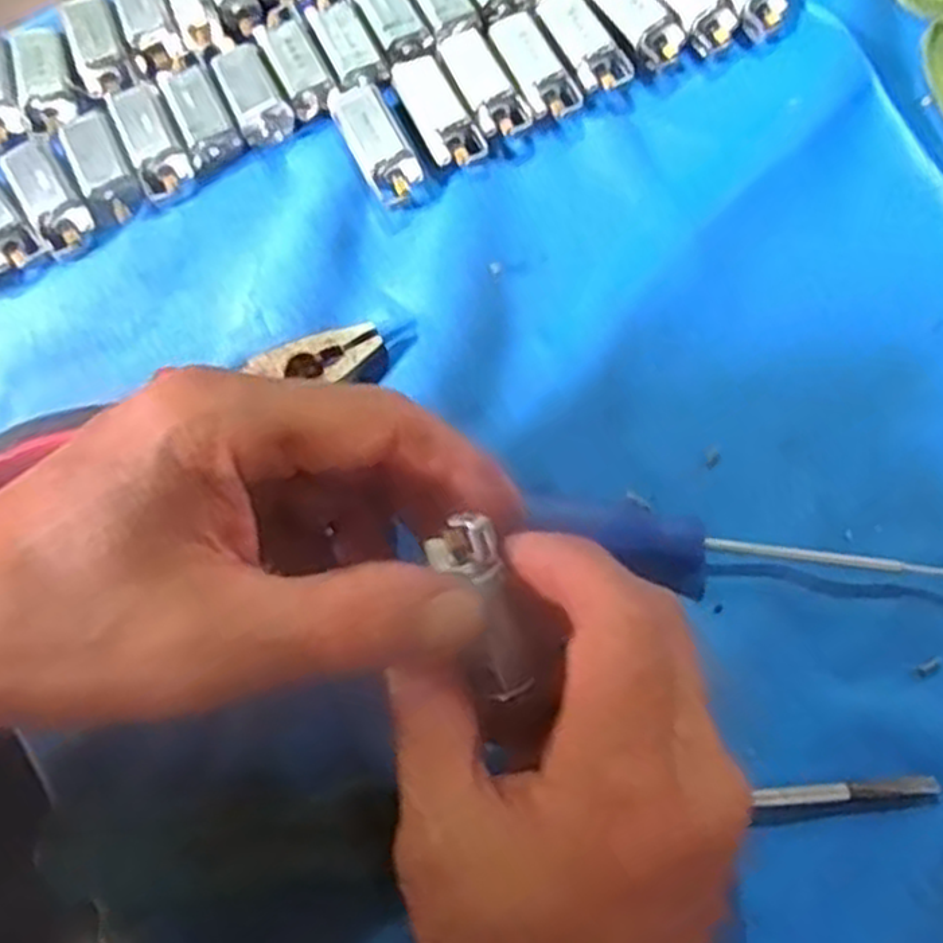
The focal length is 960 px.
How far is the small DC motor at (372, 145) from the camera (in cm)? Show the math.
Opposite edges: (349, 88), (410, 203)
Physical span ≈ 4.8 cm
Span in pixels = √((410 − 349)² + (203 − 88)²) = 130 px
Depth = focal length × physical span ÷ span in pixels = 960 × 4.8 ÷ 130 = 35.4 cm
